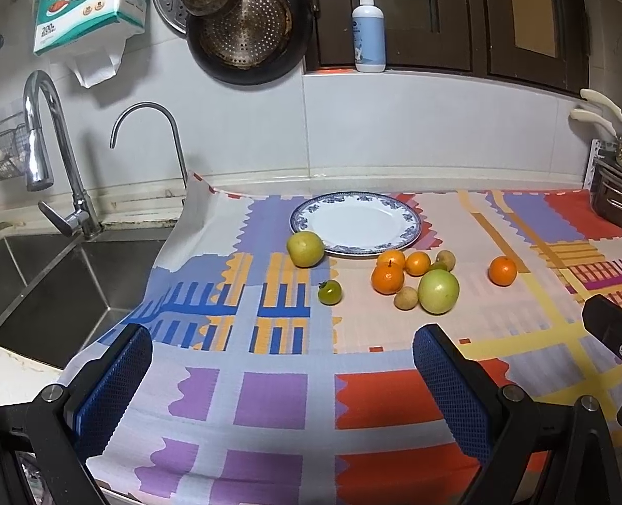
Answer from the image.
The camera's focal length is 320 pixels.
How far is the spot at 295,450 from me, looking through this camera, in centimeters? Roughly 22.1 cm.
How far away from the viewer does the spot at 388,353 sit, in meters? Roughly 0.305 m.
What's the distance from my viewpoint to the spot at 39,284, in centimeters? Roughly 44.8 cm.
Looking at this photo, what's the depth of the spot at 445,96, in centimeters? Roughly 52.1 cm.
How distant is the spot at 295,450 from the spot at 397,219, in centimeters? Roughly 40.9 cm.
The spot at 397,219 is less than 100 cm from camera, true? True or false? True.
